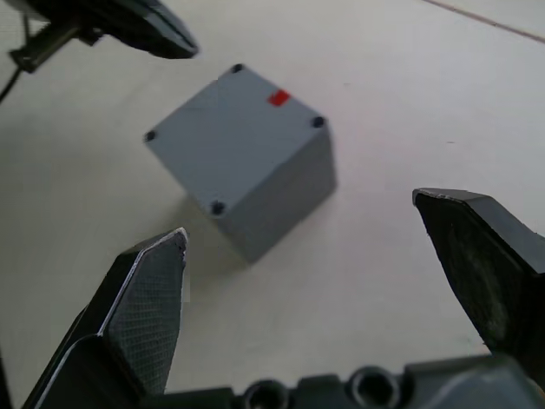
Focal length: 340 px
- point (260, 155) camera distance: 15.2 centimeters
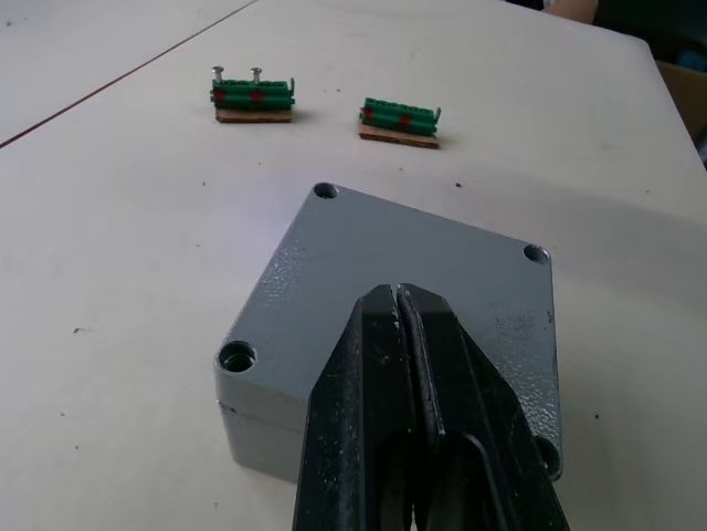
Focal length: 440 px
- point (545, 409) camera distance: 9.7 centimeters
